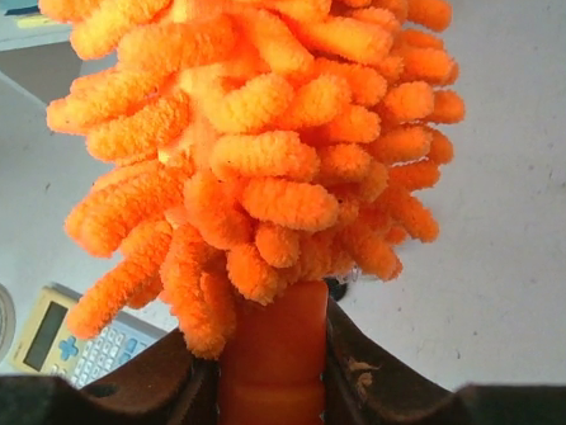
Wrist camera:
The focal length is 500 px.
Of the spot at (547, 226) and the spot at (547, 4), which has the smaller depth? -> The spot at (547, 226)
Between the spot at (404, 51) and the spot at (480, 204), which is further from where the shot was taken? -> The spot at (480, 204)
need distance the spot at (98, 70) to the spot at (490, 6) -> Roughly 387 millimeters
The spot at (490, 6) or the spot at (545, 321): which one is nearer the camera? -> The spot at (545, 321)
